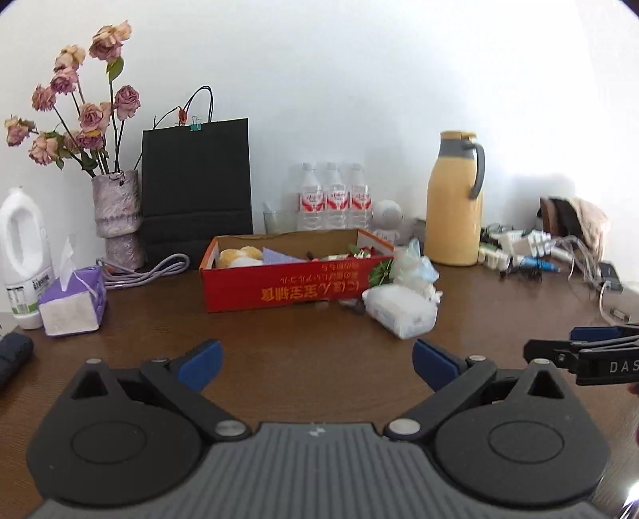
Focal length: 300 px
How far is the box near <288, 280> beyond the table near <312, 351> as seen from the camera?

0.098 metres.

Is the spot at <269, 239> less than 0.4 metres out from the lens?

No.

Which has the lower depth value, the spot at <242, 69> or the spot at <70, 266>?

The spot at <70, 266>.

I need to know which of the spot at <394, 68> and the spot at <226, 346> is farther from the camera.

The spot at <394, 68>.

